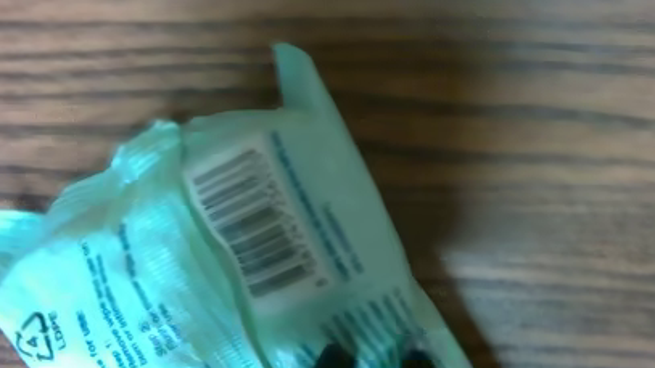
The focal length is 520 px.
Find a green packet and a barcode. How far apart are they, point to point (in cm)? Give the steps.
Green packet: pixel (208, 261), depth ≈ 9.0 cm
Barcode: pixel (240, 195), depth ≈ 8.8 cm
Offset across the image ≈ 1.3 cm
Depth offset = 9.0 - 8.8 = 0.2 cm
Straight-line distance = √(offset across the image² + depth offset²) = √(1.3² + 0.2²) = 1.3 cm
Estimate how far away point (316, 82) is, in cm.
9.5
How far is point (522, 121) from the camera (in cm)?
10.3
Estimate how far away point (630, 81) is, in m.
0.10
